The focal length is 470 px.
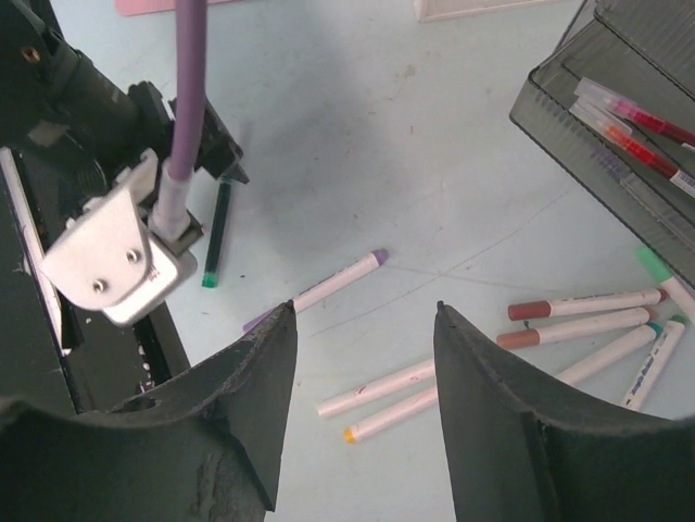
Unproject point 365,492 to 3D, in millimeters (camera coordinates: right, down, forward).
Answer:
(13, 170, 343)

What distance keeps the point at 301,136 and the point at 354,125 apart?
0.046 m

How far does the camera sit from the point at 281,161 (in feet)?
1.309

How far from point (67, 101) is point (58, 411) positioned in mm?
252

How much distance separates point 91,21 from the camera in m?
0.438

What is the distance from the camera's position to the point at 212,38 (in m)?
0.426

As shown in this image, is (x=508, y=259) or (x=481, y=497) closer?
(x=481, y=497)

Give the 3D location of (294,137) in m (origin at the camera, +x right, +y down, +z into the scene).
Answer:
(-0.045, -0.105, 0.403)

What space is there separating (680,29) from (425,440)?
0.308 metres

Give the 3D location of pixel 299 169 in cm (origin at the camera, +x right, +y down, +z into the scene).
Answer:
(-4.0, -7.7, 39.7)

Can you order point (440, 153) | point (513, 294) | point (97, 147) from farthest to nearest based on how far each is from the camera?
point (440, 153), point (513, 294), point (97, 147)

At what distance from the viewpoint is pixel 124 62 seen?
1.400ft

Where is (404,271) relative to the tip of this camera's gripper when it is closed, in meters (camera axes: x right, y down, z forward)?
(0.040, -0.009, 0.225)

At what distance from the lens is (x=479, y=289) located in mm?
367

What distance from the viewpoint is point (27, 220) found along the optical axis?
39.7cm

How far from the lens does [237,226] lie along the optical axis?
390mm

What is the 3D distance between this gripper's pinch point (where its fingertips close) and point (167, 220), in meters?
0.101

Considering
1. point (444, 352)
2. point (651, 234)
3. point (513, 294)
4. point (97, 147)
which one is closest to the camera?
point (444, 352)

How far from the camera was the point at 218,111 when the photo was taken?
0.412 metres

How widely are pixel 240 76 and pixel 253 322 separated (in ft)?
0.711

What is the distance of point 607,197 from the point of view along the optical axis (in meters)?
0.309

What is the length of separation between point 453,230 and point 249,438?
0.314 m

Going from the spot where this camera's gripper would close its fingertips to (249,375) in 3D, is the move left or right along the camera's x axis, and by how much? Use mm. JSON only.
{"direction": "left", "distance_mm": 24}

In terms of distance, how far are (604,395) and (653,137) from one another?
0.630ft

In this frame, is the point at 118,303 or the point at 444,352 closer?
the point at 444,352

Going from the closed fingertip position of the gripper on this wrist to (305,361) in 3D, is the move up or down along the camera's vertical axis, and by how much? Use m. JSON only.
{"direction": "down", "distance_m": 0.061}

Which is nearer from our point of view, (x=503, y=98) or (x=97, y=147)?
(x=97, y=147)
